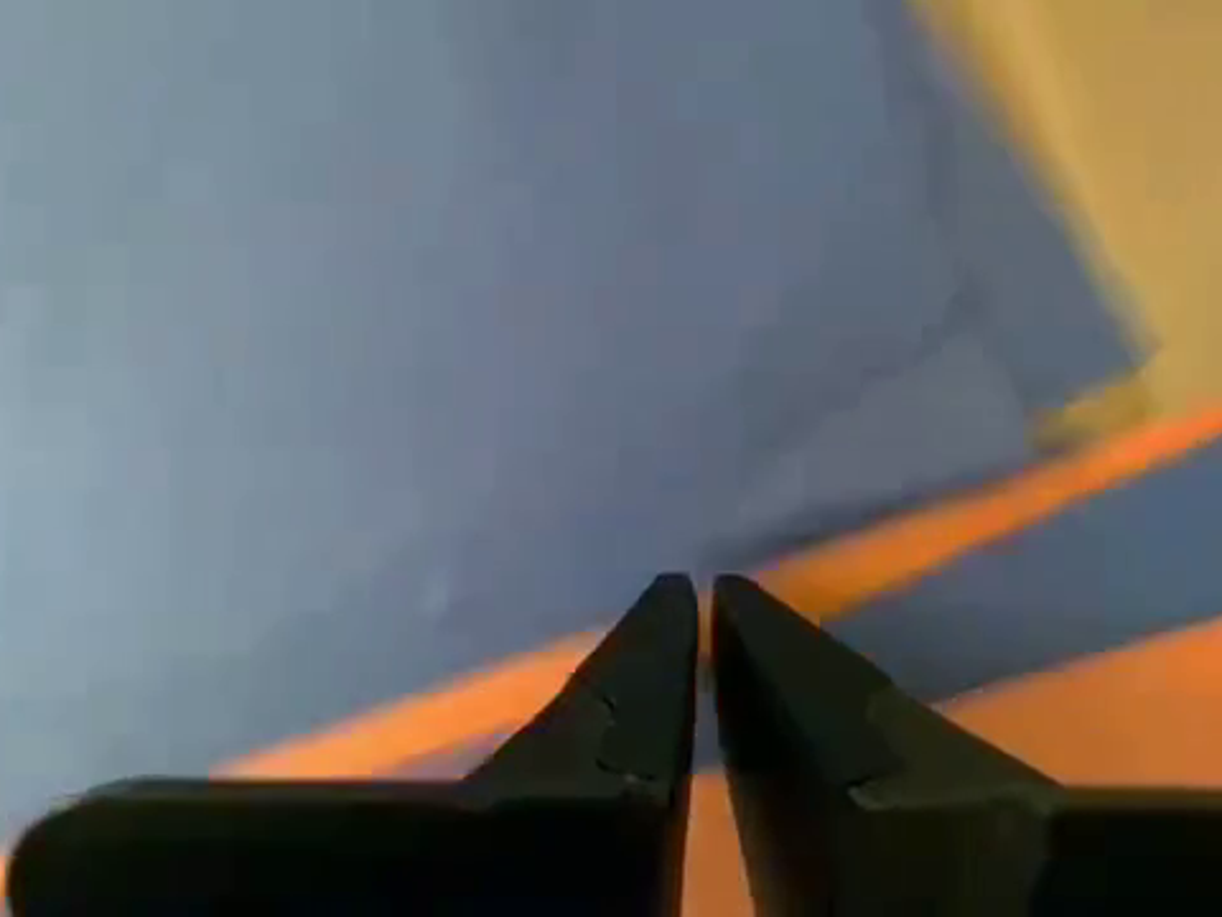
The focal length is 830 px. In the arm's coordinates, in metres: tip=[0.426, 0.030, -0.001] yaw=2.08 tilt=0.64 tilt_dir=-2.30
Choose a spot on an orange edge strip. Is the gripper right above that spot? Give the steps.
Orange edge strip: at (515, 694)
Spot straight below the gripper: (701, 611)
Error right in the image: about -0.026 m
Error up in the image: about -0.012 m
Image right, in the arm's axes = (cos(yaw), sin(yaw)) = (cos(2.08), sin(2.08)) = (-0.487, 0.873)
Image up, in the arm's axes = (-sin(yaw), cos(yaw)) = (-0.873, -0.487)
Move = error right * image right + error up * image up = -0.026 * (-0.487, 0.873) + (-0.012) * (-0.873, -0.487) = (0.023, -0.017) m
Target = tip + move = (0.426, 0.030) + (0.023, -0.017) = (0.449, 0.013) m
Distance to move = sqrt(0.023^2 + (-0.017)^2) = 0.029 m
Lined up (within 0.02 m)? 0.029 >= 0.02, so no
